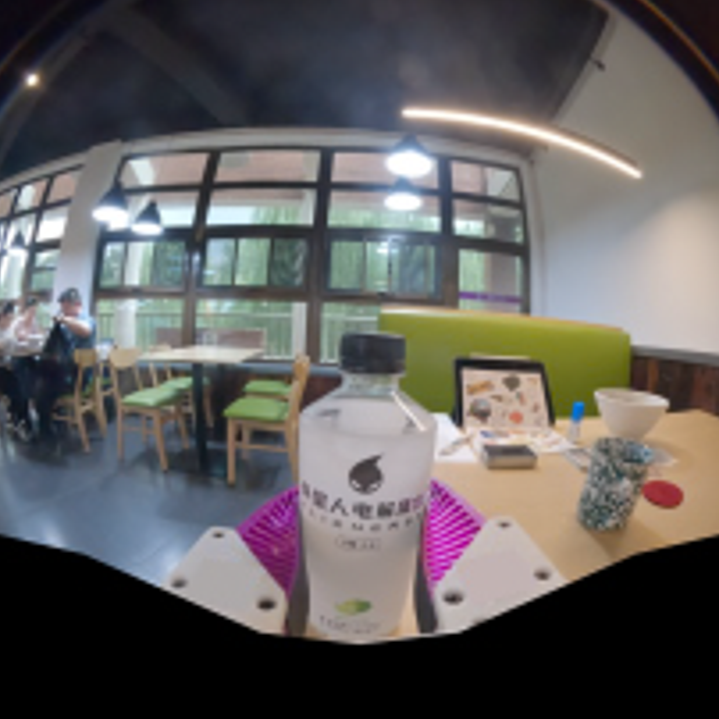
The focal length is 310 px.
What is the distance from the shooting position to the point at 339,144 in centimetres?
274.1

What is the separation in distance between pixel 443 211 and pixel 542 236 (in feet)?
3.607

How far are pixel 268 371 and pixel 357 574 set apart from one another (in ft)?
8.917

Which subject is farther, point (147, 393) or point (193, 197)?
point (193, 197)

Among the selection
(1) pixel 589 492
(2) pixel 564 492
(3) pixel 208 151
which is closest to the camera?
(1) pixel 589 492

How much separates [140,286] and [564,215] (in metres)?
4.254

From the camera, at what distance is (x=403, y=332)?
1228 millimetres

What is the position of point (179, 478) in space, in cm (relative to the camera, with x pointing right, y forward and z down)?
(-115.6, 164.5, 76.3)

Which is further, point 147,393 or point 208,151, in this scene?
point 208,151

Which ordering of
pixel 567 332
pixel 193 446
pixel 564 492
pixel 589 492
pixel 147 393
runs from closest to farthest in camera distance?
pixel 589 492
pixel 564 492
pixel 567 332
pixel 147 393
pixel 193 446

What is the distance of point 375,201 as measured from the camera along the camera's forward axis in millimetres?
2908

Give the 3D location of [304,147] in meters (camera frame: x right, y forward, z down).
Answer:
(-0.600, 2.753, -2.292)

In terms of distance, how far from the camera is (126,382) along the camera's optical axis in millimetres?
2407

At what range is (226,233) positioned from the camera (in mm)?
2795

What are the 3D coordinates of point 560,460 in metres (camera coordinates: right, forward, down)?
(0.335, 0.418, 0.169)

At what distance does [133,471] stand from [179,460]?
391 mm

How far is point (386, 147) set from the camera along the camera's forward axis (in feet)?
9.026

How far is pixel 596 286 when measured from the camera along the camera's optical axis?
1757mm

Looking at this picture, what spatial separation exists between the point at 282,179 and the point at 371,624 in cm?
345.3

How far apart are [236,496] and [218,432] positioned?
3.482ft

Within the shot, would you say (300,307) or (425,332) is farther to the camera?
(300,307)

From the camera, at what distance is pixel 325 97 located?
2207mm

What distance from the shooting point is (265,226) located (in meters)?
2.820
